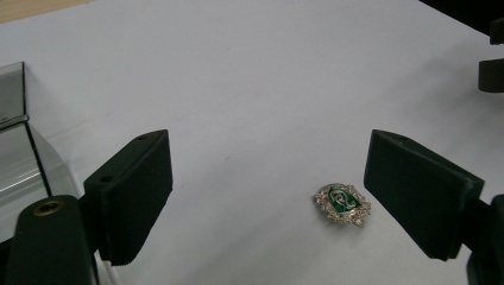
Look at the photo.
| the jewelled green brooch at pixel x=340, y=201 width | 3.8 cm |
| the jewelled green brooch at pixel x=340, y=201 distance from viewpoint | 18.0 cm |
